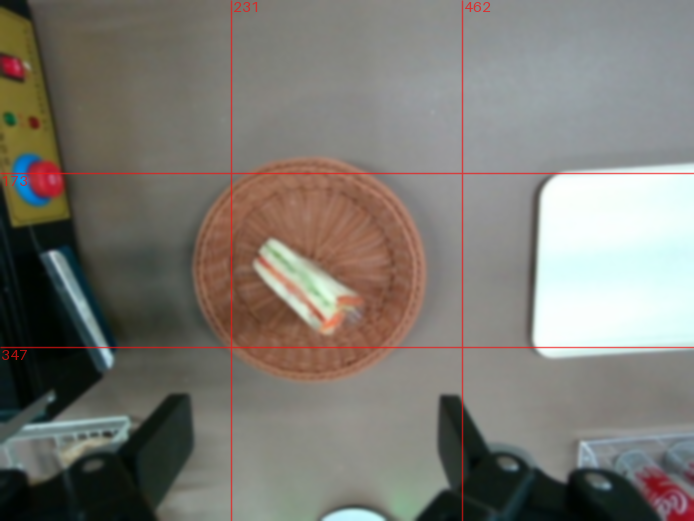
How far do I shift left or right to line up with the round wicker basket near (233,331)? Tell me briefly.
About 5.5 inches to the left, I think.
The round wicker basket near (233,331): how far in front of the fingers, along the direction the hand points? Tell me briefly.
Still 15.2 inches.
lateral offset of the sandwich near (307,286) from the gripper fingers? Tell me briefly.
From here, 1.4 inches to the left.
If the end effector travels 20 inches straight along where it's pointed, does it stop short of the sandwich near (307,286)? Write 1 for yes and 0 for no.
0
